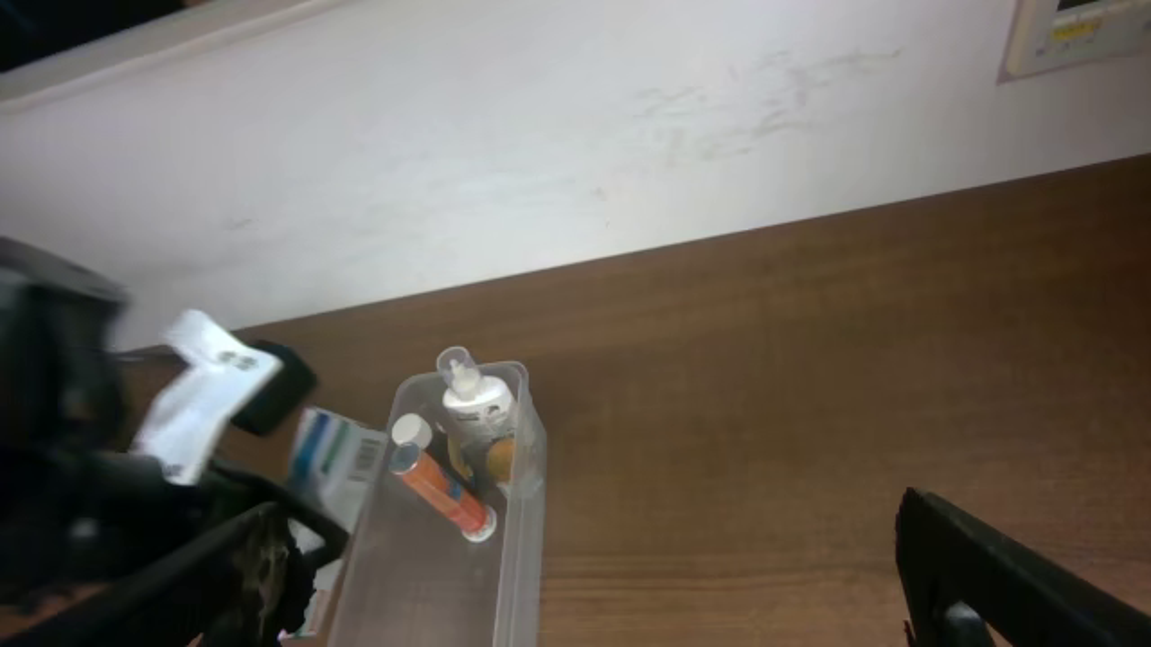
Query: Determine the physical width of the white bottle at pixel (477, 396). No need to be exact.
Result: 2 in
